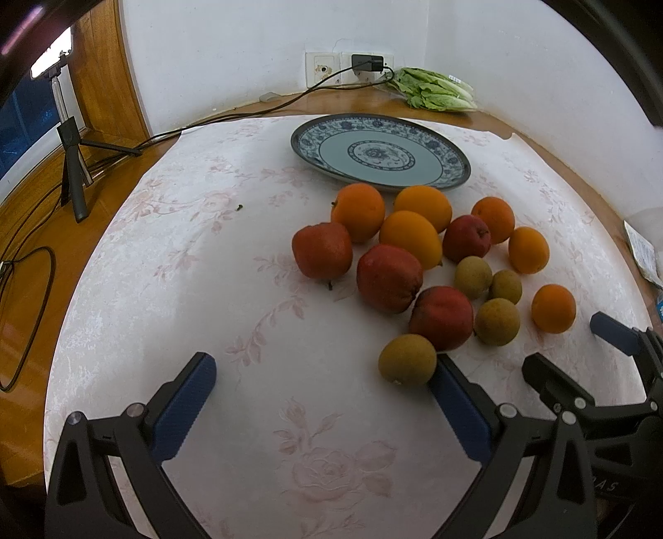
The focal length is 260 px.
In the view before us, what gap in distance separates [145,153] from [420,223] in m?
0.414

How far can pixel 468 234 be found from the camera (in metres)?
0.131

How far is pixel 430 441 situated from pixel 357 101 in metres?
0.502

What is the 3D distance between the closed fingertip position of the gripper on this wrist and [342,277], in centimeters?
4.2

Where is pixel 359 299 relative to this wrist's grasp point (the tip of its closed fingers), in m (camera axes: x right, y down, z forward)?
(0.021, -0.026, 0.003)

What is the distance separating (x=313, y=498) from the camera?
7.7 cm

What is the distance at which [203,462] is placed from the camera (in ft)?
0.274

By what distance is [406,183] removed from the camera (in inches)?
7.62

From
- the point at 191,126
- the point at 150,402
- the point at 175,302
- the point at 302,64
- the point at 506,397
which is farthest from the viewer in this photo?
the point at 302,64

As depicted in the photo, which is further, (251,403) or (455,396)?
(251,403)

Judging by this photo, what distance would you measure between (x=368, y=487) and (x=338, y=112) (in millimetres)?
440

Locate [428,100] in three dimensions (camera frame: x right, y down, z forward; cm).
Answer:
(21.1, -35.8, 37.2)

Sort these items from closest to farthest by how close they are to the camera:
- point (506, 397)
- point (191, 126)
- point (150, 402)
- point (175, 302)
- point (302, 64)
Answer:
1. point (150, 402)
2. point (506, 397)
3. point (175, 302)
4. point (191, 126)
5. point (302, 64)

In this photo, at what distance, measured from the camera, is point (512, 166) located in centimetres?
24.7

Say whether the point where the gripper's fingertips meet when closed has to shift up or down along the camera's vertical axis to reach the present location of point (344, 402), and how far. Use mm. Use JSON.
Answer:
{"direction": "down", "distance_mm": 17}

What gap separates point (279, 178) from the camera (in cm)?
20.3

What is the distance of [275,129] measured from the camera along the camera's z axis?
28.2 cm

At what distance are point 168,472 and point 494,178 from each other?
369 mm

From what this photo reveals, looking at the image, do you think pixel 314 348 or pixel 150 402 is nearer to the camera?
pixel 150 402

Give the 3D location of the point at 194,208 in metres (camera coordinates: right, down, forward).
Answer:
(-0.103, -0.061, 0.183)

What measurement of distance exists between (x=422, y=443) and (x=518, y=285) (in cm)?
10.2

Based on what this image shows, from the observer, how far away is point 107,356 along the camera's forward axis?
0.108 meters

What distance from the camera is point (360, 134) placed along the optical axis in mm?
252

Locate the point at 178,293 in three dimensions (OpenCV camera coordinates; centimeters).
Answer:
(-8.6, 0.6, 13.6)

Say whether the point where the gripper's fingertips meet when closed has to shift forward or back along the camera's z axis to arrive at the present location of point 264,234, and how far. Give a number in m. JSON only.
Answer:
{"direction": "forward", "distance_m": 0.033}

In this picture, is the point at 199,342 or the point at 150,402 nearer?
the point at 150,402

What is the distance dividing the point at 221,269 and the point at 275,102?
40.6cm
